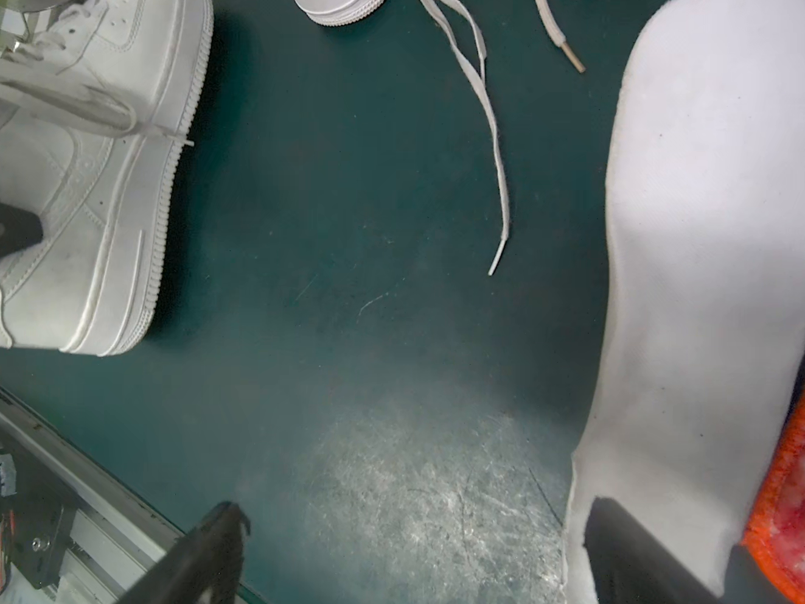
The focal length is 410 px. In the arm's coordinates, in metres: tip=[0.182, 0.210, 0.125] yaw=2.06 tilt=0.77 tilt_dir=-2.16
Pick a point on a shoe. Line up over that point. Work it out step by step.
Shoe: at (69, 125)
Going straight down, the gripper lands at: (505, 456)
Gap right in the image ~ -0.226 m
Gap up in the image ~ 0.170 m
Image right, in the arm's axes = (cos(yaw), sin(yaw)) = (cos(2.06), sin(2.06)) = (-0.470, 0.883)
Image up, in the arm's axes = (-sin(yaw), cos(yaw)) = (-0.883, -0.470)
Move = gap right * image right + gap up * image up = -0.226 * (-0.470, 0.883) + 0.170 * (-0.883, -0.470) = (-0.044, -0.279) m
Target = tip + move = (0.182, 0.210) + (-0.044, -0.279) = (0.138, -0.069) m
Distance to move = sqrt((-0.044)**2 + (-0.279)**2) = 0.282 m
Lined up to begin with (within 0.02 m)? 0.282 >= 0.02, so no
